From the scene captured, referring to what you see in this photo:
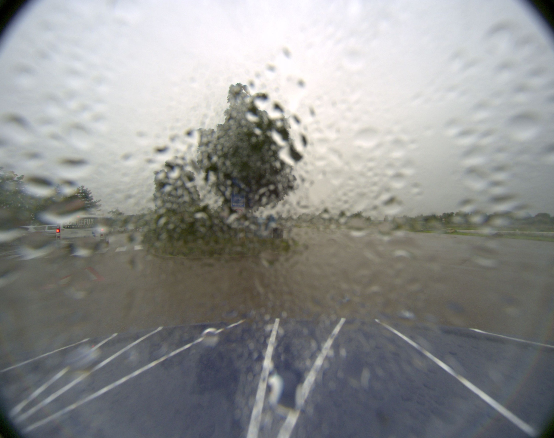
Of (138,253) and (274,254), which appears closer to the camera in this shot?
(274,254)

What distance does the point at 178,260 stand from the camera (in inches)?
297

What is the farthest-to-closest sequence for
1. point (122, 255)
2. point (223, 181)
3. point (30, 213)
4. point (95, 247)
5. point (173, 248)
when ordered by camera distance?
point (30, 213) → point (95, 247) → point (122, 255) → point (173, 248) → point (223, 181)

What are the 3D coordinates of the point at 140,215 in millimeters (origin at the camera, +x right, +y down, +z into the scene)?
(-10353, -397, 14691)

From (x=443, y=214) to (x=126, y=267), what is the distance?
224 feet

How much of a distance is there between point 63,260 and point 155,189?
9127mm

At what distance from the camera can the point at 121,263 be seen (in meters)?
7.66

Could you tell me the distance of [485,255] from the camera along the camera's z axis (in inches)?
335

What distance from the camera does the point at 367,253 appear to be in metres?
9.02

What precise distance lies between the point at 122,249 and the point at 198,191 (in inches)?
329

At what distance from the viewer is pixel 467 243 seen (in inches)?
511

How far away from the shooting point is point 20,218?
116 ft

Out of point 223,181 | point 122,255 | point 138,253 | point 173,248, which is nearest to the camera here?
point 223,181

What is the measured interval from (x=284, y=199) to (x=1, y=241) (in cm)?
1979

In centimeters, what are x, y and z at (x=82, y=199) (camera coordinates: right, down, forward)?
(-4945, -544, 4912)

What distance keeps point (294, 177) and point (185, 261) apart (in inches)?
248

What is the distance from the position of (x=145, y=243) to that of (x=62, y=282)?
9.91 m

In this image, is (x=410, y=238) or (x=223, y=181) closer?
(x=223, y=181)

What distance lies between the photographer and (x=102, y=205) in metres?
50.6

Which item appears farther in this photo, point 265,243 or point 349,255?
point 265,243

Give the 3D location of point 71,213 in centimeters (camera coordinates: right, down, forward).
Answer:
(-4183, -146, 3946)

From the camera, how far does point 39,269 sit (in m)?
7.15

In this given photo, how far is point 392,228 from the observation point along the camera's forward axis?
34.2 metres
